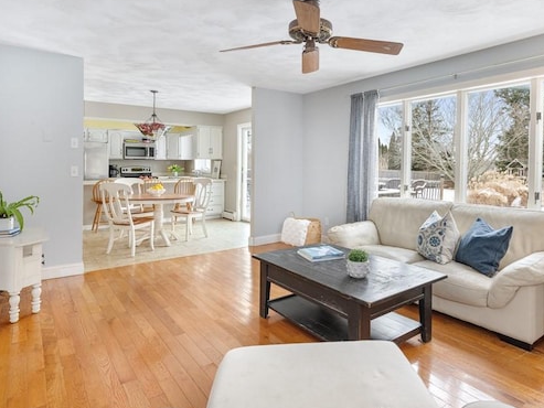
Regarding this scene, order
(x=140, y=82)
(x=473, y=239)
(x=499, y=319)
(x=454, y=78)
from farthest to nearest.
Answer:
(x=140, y=82)
(x=454, y=78)
(x=473, y=239)
(x=499, y=319)

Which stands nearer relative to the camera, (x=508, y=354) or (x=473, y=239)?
(x=508, y=354)

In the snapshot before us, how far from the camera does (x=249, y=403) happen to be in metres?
1.19

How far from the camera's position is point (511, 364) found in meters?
2.13

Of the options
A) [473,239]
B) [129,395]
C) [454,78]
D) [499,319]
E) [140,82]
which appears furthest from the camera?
[140,82]

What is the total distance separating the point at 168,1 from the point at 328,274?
89.6 inches

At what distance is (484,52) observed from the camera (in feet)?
11.0

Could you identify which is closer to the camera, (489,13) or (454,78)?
(489,13)

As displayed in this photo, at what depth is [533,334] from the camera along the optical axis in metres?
2.24

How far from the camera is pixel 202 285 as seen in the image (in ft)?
12.3

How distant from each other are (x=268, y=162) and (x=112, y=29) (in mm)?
2823

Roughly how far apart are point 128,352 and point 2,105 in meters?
2.82

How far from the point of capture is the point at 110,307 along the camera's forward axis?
10.6 ft

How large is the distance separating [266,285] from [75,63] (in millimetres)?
3165

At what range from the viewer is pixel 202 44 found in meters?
3.59

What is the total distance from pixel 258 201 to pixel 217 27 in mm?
2827

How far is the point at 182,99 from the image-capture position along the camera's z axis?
6609 mm

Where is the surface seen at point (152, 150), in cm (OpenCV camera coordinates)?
(-258, -118, 809)

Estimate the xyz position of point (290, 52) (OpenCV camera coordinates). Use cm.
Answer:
(20, -158, 372)

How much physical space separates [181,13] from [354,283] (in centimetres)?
243

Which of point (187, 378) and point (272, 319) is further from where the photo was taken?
point (272, 319)

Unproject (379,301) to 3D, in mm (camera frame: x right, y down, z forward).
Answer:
(606, 549, 1977)

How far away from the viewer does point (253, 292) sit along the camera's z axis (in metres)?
3.51
